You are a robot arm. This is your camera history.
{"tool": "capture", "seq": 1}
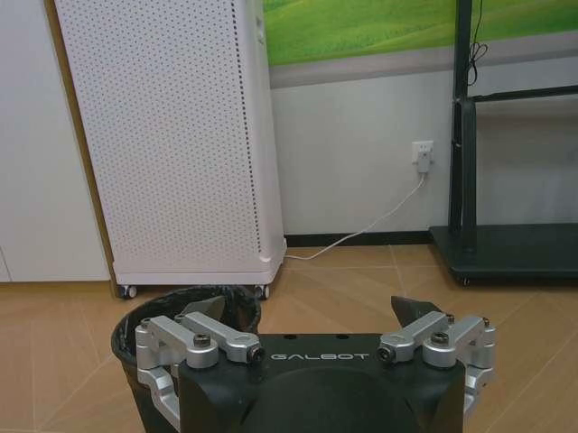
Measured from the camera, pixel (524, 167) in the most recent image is 5 ft away.
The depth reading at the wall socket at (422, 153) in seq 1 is 5 ft.
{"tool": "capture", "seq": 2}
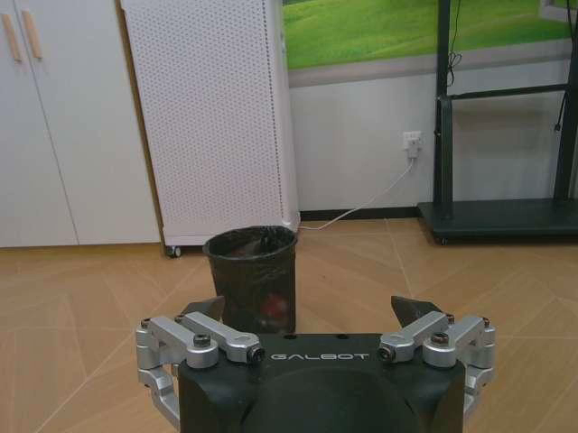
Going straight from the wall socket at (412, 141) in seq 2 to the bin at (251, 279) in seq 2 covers 4 ft.
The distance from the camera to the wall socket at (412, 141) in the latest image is 6 ft.
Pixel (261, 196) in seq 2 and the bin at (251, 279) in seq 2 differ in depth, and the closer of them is the bin at (251, 279) in seq 2.
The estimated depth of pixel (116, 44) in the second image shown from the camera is 4 ft.
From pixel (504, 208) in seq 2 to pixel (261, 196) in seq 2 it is 4 ft.
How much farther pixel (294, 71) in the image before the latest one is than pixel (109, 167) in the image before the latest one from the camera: 1 ft.
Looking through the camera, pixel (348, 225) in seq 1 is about 5 ft away.
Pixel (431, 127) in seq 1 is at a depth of 5 ft.
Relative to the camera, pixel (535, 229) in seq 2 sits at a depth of 4 ft.
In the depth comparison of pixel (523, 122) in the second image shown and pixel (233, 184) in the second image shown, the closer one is pixel (233, 184) in the second image shown.
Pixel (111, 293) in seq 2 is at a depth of 4 ft.
